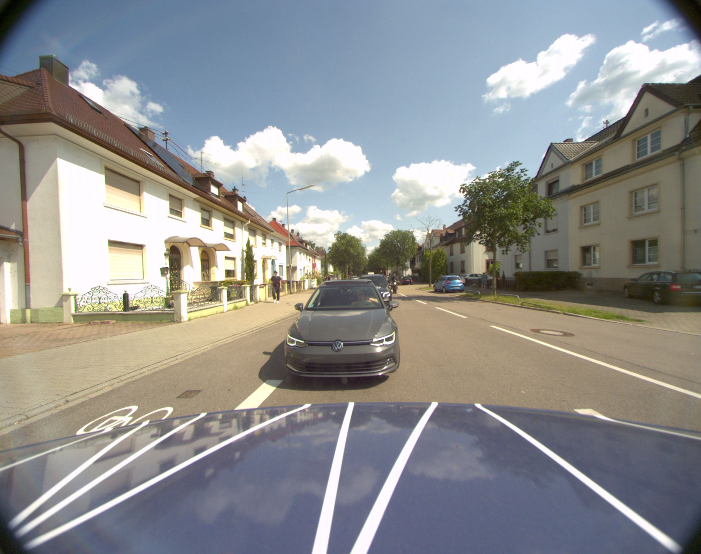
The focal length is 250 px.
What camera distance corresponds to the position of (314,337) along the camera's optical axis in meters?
3.53

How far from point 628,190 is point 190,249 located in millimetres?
26192

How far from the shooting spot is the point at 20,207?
25.5 ft

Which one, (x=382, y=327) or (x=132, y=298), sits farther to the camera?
(x=132, y=298)

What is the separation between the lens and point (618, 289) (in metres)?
15.6

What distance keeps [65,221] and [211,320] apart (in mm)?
5432

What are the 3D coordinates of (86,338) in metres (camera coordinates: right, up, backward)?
(-7.02, -1.55, -6.51)

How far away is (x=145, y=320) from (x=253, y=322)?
320 centimetres

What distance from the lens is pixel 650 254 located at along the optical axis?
45.9ft

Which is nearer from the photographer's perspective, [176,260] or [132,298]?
[132,298]

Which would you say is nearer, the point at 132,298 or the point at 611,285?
the point at 132,298

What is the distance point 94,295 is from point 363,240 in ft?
122

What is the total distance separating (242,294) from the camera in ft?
39.8

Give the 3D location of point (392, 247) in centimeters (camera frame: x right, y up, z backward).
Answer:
(778, 621, -4745)

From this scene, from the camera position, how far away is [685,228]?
12.3 meters

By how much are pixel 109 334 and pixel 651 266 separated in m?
24.8

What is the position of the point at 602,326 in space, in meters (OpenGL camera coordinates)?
(7.93, -1.46, -7.78)

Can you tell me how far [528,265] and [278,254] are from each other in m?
26.6

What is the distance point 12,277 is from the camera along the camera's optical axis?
26.0ft

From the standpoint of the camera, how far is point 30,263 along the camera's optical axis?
791 centimetres

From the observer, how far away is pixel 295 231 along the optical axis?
55.5 m

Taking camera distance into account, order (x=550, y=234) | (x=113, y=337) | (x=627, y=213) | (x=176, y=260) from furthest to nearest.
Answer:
(x=550, y=234)
(x=627, y=213)
(x=176, y=260)
(x=113, y=337)

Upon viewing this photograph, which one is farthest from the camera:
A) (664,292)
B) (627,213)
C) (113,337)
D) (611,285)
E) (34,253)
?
(611,285)
